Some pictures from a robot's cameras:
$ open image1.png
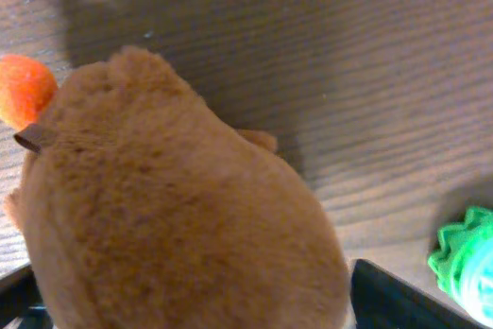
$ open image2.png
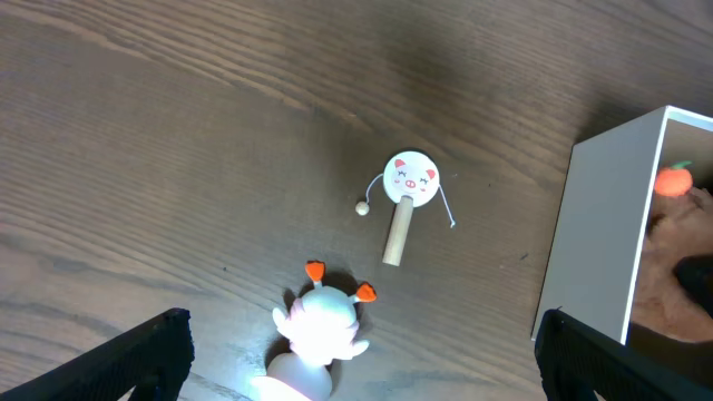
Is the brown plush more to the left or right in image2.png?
right
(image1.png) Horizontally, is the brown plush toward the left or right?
left
